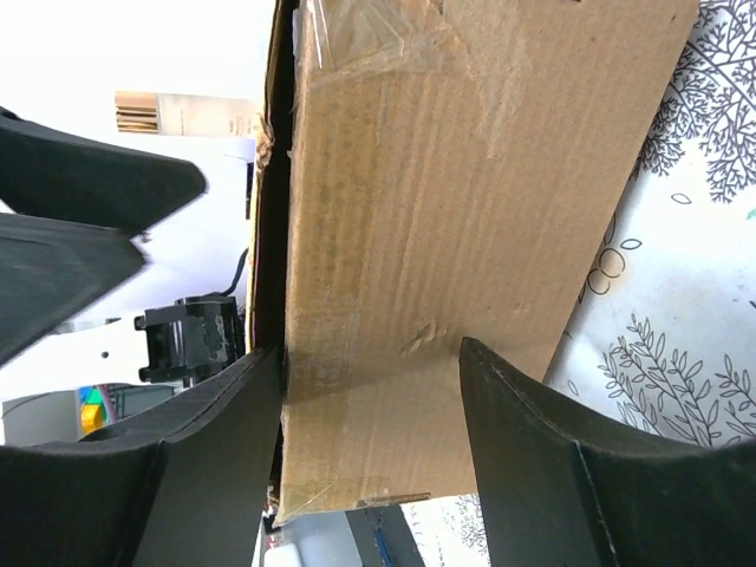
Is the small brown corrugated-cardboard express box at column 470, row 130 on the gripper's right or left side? right
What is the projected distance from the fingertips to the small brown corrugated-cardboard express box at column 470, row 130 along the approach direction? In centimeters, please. about 1.8 cm
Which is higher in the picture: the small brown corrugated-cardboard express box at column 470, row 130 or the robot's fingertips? the small brown corrugated-cardboard express box at column 470, row 130
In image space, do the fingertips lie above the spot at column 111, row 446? yes
